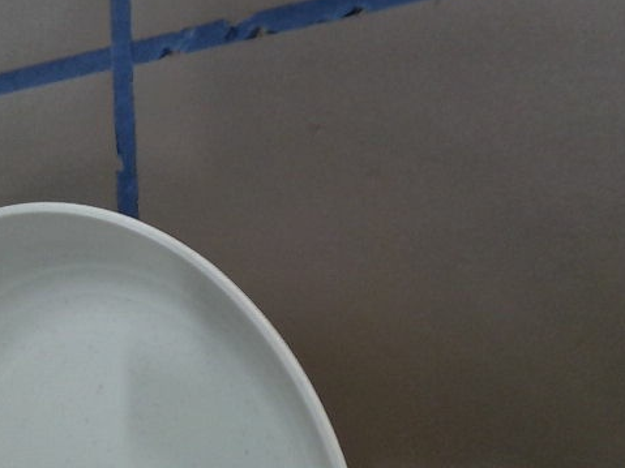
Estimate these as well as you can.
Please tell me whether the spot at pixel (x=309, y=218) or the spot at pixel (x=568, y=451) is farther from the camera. The spot at pixel (x=309, y=218).
